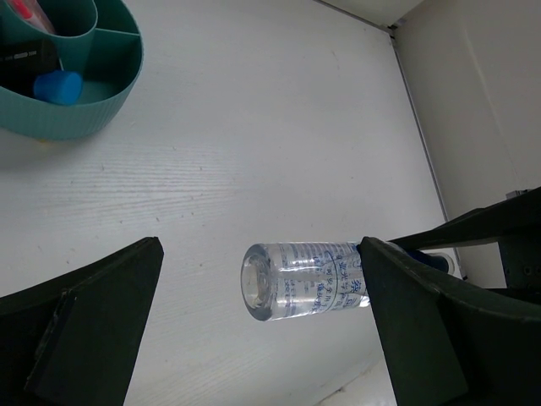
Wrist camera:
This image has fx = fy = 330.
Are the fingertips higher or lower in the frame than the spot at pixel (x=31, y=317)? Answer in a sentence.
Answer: The fingertips are higher in the frame.
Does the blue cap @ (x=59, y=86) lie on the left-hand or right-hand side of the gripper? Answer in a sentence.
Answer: Relative to the end effector, the blue cap @ (x=59, y=86) falls on the left.
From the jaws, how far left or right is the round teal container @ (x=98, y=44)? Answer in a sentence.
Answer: The lateral shift required before the jaws line up with the round teal container @ (x=98, y=44) is 6.1 inches left.
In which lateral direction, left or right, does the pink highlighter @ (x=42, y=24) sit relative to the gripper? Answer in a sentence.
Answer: The pink highlighter @ (x=42, y=24) is positioned to the gripper's left.
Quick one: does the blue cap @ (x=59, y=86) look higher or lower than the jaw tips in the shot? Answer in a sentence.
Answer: The blue cap @ (x=59, y=86) is higher in the shot.
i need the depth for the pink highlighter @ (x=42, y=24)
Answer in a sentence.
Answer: The range from the camera to the pink highlighter @ (x=42, y=24) is 9.8 inches.
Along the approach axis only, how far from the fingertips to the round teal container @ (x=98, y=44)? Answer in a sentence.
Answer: Projected onto the approach axis, the distance from the fingertips to the round teal container @ (x=98, y=44) comes to 8.9 inches.
